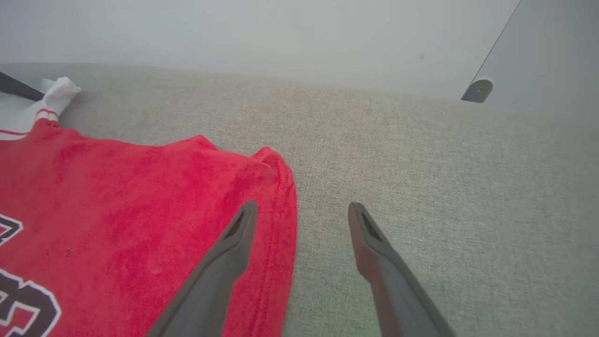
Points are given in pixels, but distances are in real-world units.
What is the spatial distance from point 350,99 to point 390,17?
0.209m

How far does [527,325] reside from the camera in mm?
138

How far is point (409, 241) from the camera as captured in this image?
0.547 ft

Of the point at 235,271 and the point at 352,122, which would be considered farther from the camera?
the point at 352,122

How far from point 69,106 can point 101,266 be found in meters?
0.238

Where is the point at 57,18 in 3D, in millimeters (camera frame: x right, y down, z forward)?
(-528, -324, 465)

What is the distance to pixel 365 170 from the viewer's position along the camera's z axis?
0.665 feet

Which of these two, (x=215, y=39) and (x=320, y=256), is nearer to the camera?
(x=320, y=256)

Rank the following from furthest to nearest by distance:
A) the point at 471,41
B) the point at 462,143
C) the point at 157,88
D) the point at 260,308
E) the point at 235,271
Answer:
the point at 471,41
the point at 157,88
the point at 462,143
the point at 260,308
the point at 235,271

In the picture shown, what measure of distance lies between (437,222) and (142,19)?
60.2cm

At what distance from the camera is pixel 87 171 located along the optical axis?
19.8 centimetres

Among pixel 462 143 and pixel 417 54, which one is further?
pixel 417 54

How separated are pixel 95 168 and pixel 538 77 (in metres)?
0.711

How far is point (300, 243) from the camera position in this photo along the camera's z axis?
0.165 metres

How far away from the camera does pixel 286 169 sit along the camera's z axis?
0.193m

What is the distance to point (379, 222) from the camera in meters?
0.174

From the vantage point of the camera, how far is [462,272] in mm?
156

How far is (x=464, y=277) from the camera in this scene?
0.505 ft

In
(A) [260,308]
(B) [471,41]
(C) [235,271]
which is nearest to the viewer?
(C) [235,271]

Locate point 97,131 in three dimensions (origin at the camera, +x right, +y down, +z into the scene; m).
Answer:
(-0.216, -0.038, 0.239)

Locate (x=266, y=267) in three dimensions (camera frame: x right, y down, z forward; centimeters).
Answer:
(-2.1, 6.7, 15.3)

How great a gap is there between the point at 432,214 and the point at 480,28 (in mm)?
358

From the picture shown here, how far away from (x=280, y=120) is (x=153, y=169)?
0.415ft
